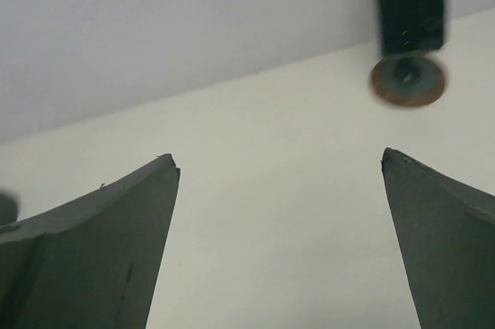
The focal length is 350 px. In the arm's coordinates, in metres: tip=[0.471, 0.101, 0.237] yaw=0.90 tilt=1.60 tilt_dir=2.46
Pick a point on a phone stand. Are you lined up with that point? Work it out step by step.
Phone stand: at (408, 82)
Where the gripper would land if lowered straight down: (345, 295)
Error right in the image ≈ 0.106 m
Error up in the image ≈ 0.231 m
Image right, in the arm's axes = (cos(yaw), sin(yaw)) = (cos(0.90), sin(0.90)) = (0.622, 0.783)
Image up, in the arm's axes = (-sin(yaw), cos(yaw)) = (-0.783, 0.622)
Move = error right × image right + error up × image up = 0.106 × (0.622, 0.783) + 0.231 × (-0.783, 0.622) = (-0.115, 0.227) m
Goal = tip + move = (0.471, 0.101) + (-0.115, 0.227) = (0.356, 0.328) m
Length of the move = √((-0.115)² + 0.227²) = 0.254 m
Lined up (within 0.02 m)? 0.254 ≥ 0.02, so no
